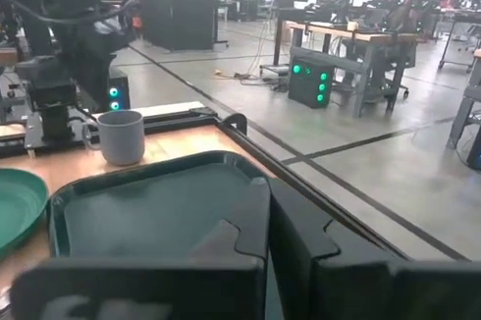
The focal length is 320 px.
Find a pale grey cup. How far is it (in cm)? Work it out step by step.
Pixel: (129, 154)
Opposite edges: (113, 111), (113, 164)
Apparent size = 164 − 111 = 53 px
Physical size ≈ 11.0 cm
Distance = focal length × physical size ÷ apparent size = 320 × 11.0 ÷ 53 = 66.4 cm
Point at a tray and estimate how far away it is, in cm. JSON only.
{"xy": [157, 210], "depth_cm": 49.9}
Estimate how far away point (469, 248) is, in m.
1.733
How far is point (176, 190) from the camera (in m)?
0.550
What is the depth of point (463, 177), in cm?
242.6
